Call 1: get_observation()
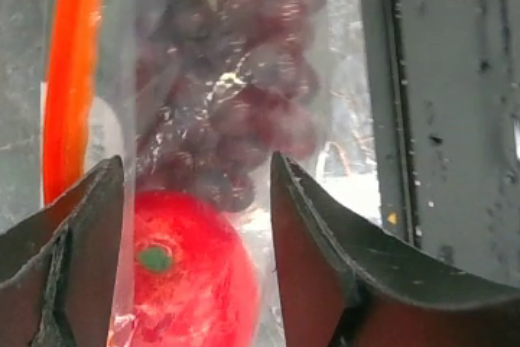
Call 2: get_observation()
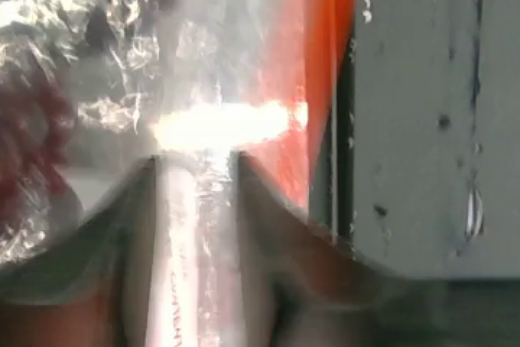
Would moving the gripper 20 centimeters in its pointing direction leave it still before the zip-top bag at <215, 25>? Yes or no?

no

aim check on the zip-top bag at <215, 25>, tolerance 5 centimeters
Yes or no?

yes

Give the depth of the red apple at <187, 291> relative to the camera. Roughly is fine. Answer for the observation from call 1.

19 centimeters

